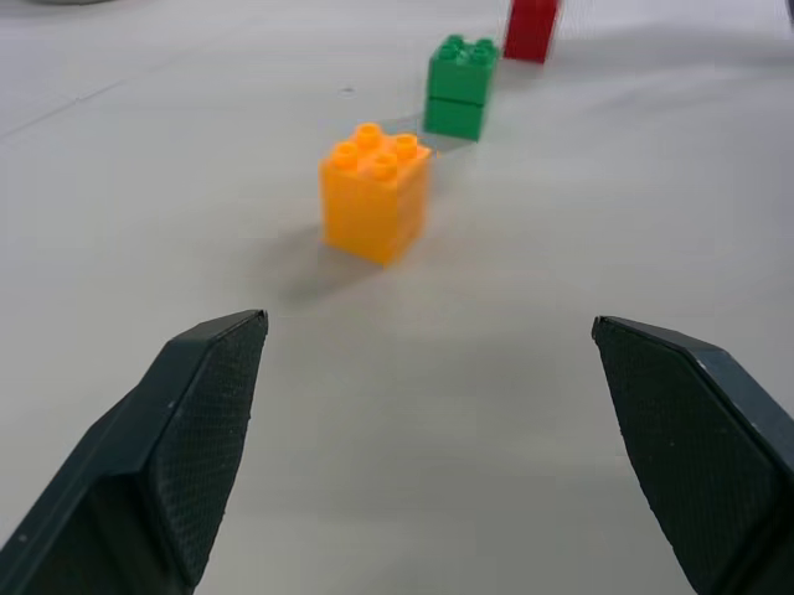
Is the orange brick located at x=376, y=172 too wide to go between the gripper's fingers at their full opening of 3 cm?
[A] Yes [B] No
A
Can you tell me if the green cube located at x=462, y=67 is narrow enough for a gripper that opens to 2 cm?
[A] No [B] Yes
A
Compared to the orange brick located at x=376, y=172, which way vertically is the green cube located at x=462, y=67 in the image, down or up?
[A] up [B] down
A
